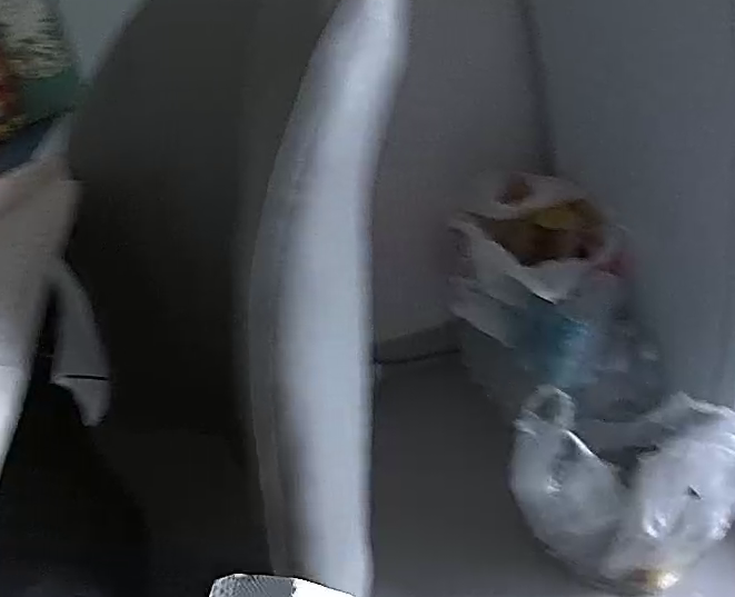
Can you tell me which is farther away, the point at (218, 295) or the point at (418, 205)?
the point at (418, 205)

Out of the point at (117, 81) and the point at (13, 500), which one is the farther away?
the point at (117, 81)

What's the z-distance of the point at (355, 292) from the camera? Round it.
roughly 37 centimeters

Find the depth of the point at (464, 286). Round it.
roughly 112 centimeters

Can you tell how far the point at (644, 386) is from the camera? Round it.
roughly 100 centimeters

